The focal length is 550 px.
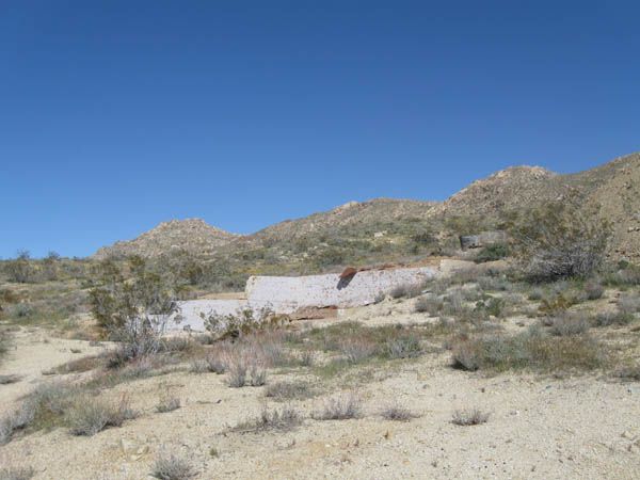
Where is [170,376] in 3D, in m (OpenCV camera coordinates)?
(-2.85, 2.58, 10.41)

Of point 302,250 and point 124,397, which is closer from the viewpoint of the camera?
point 124,397

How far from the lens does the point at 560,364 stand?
820 cm

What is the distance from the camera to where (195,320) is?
18016 mm

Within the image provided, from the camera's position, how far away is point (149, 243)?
232ft

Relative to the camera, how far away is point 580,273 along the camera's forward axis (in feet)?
54.1

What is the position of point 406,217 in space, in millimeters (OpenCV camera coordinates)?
(9028, -2382, 56938)

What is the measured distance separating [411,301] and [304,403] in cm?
1027

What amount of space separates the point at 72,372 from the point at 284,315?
19.6 ft

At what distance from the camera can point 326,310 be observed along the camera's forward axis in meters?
18.6

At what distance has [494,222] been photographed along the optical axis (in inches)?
1624

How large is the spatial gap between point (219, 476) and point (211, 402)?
2.89 m

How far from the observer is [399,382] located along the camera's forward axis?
8.55m

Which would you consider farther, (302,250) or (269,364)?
(302,250)

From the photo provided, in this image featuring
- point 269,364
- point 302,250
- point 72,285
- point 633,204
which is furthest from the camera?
point 302,250

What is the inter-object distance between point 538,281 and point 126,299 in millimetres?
12251

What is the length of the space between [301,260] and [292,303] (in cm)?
1410

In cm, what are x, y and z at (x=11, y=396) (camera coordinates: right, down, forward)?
(-613, 310, 1088)

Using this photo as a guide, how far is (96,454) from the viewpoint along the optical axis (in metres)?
6.22

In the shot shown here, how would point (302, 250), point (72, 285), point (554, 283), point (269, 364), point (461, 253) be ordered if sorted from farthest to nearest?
1. point (302, 250)
2. point (72, 285)
3. point (461, 253)
4. point (554, 283)
5. point (269, 364)

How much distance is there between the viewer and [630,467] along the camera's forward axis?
4625mm

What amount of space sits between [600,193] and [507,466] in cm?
2289

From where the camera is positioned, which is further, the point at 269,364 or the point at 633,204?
the point at 633,204
